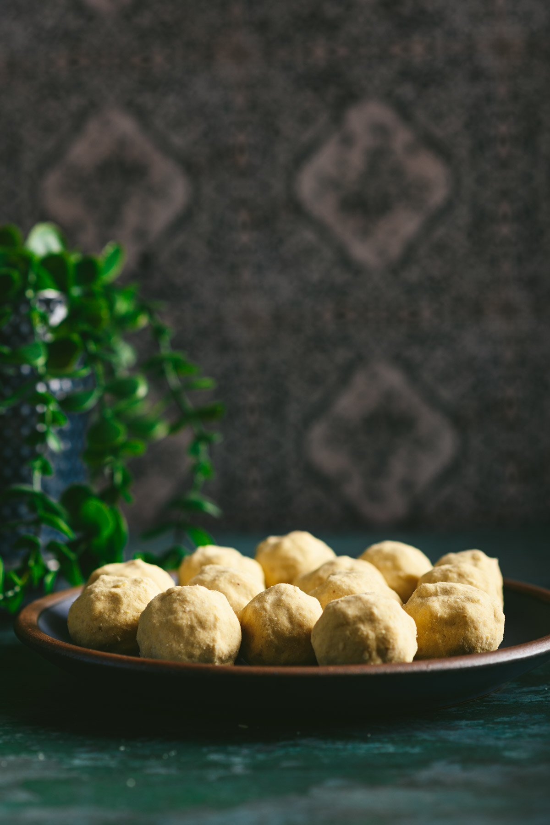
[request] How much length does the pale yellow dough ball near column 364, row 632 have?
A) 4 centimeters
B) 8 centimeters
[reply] A) 4 centimeters
